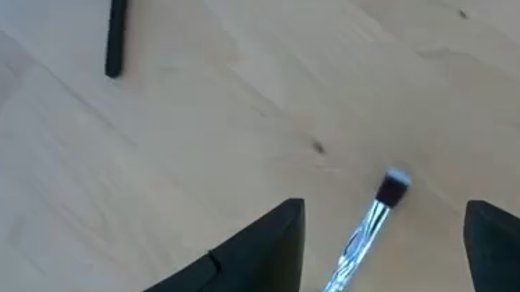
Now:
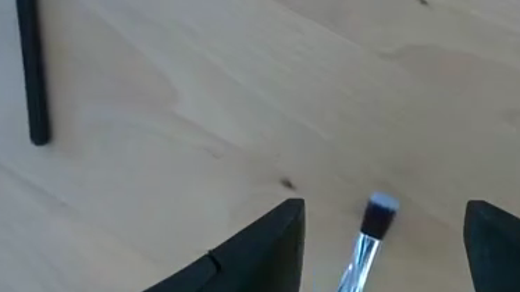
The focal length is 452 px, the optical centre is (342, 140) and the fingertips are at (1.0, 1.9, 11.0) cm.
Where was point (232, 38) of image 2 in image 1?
[296, 16]
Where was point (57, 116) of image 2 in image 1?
[131, 54]
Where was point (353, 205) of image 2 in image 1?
[372, 175]
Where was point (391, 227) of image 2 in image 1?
[403, 198]
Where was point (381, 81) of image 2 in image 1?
[415, 75]
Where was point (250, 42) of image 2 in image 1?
[310, 22]
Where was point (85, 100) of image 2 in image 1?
[158, 46]
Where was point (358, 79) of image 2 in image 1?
[395, 71]
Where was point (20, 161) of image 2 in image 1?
[90, 89]
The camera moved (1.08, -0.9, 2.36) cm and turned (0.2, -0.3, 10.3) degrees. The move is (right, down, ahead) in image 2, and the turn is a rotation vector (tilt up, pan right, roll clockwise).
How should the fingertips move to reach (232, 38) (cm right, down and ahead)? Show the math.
In image 1: (296, 16)
Lens distortion: small
Without the rotation = (296, 16) rotated by (-0.2, 0.3, -10.3) degrees = (277, 28)
Parallax in x = 277 - 232 = 45 px
Pixels from centre = 277 - 342 = -65 px
Depth = (focal length · move right - pixels from centre · move ahead) / parallax = (452 · 1.08 - (-65) · 2.36) / 45 = (488.16 - (-153.4)) / 45 = 641.56 / 45 = 14.3 cm
Right of the camera = (x - centre x) · depth / focal length = (232 - 342) · 14.3 / 452 = -3.5 cm
Down from the camera = (y - centre y) · depth / focal length = (38 - 140) · 14.3 / 452 = -3.2 cm
Offset = (right, down, depth) - fingertips = (-3.5, -3.2, 14.3) - (1.0, 1.9, 11.0) = (-4.5, -5.1, 3.3) cm
Between the fingers? no
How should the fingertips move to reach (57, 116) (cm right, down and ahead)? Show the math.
In image 1: (131, 54)
Lens distortion: small
Without the rotation = (131, 54) rotated by (-0.2, 0.3, -10.3) degrees = (122, 95)
Parallax in x = 122 - 57 = 65 px
Pixels from centre = 122 - 342 = -220 px
Depth = (focal length · move right - pixels from centre · move ahead) / parallax = (452 · 1.08 - (-220) · 2.36) / 65 = (488.16 - (-519.2)) / 65 = 1007.36 / 65 = 15.5 cm
Right of the camera = (x - centre x) · depth / focal length = (57 - 342) · 15.5 / 452 = -9.8 cm
Down from the camera = (y - centre y) · depth / focal length = (116 - 140) · 15.5 / 452 = -0.8 cm
Offset = (right, down, depth) - fingertips = (-9.8, -0.8, 15.5) - (1.0, 1.9, 11.0) = (-10.8, -2.7, 4.5) cm
Between the fingers? no
